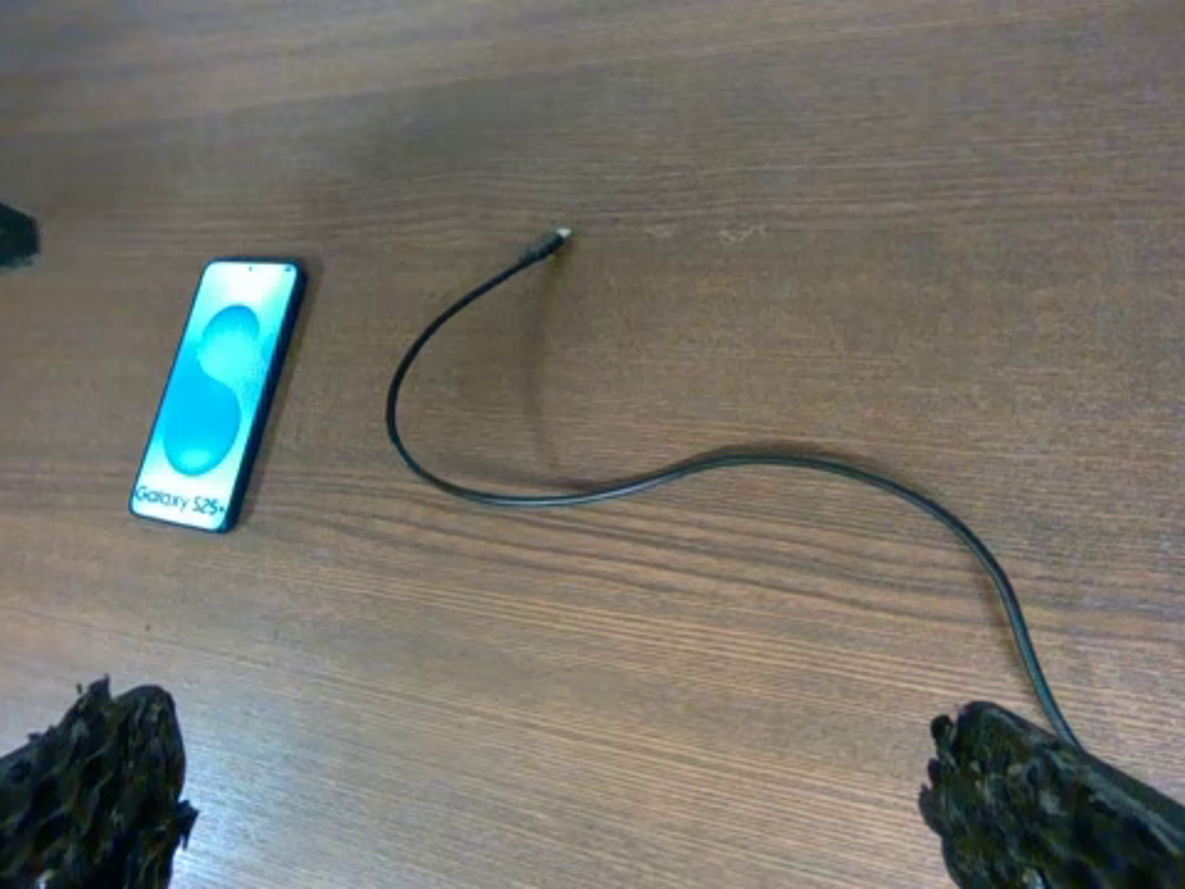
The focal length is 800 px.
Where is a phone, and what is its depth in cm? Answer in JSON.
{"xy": [213, 416], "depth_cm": 45.1}
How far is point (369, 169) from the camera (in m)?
0.475
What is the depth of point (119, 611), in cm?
44.7
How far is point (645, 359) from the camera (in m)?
0.382
